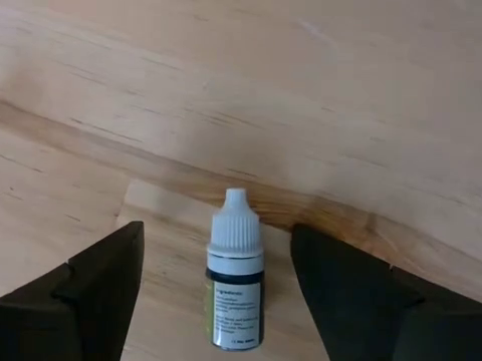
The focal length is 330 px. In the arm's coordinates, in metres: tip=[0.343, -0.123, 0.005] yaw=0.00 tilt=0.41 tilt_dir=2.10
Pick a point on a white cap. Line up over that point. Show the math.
White cap: at (236, 244)
Spot straight below the gripper: (225, 240)
Gap right in the picture ~ 0.005 m
Gap up in the picture ~ 0.000 m
Picture right, in the arm's axes = (cos(yaw), sin(yaw)) = (cos(0.00), sin(0.00)) = (1.000, 0.000)
Picture up, in the arm's axes = (-sin(yaw), cos(yaw)) = (0.000, 1.000)
Move = gap right * picture right + gap up * picture up = 0.005 * (1.000, 0.000) + 0.000 * (0.000, 1.000) = (0.005, 0.000) m
New position = tip + move = (0.343, -0.123) + (0.005, 0.000) = (0.348, -0.123) m
Length of the move = sqrt(0.005**2 + 0.000**2) = 0.005 m
Lined up before the move (within 0.02 m)? 0.005 < 0.02, so yes
